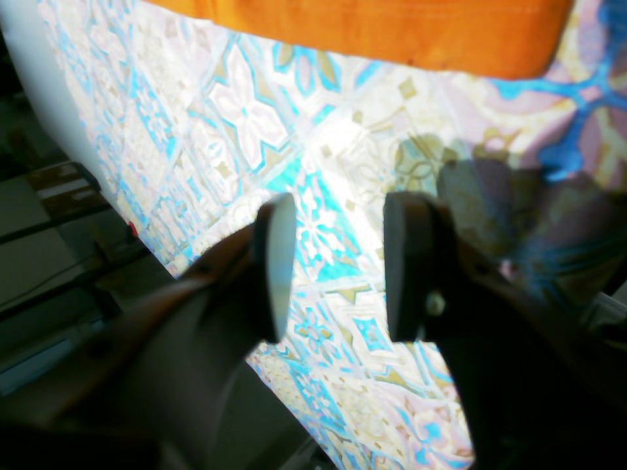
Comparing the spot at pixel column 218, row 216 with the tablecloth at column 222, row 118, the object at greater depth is the spot at pixel column 218, row 216.
